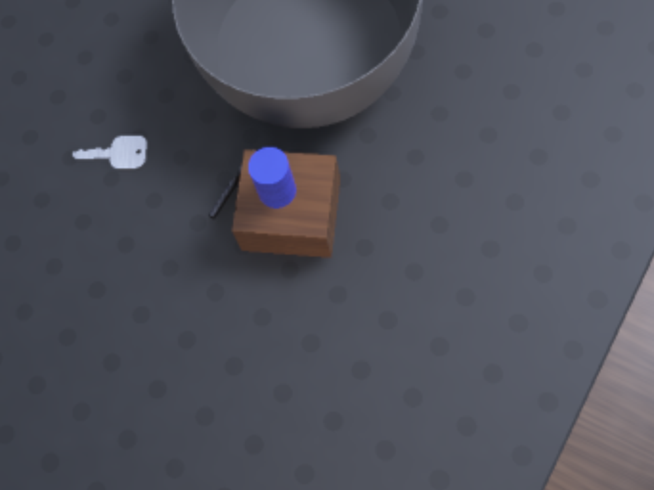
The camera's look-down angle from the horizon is 70 deg.
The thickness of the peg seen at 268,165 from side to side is 3cm.
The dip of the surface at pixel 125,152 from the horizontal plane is 0 deg.
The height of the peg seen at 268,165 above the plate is 4cm.
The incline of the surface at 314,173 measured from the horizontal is 0 deg.
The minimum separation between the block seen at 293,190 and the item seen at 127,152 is 8cm.
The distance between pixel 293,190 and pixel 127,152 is 15cm.
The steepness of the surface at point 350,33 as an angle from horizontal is 0 deg.
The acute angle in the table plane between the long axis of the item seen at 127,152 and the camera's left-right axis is 1 deg.
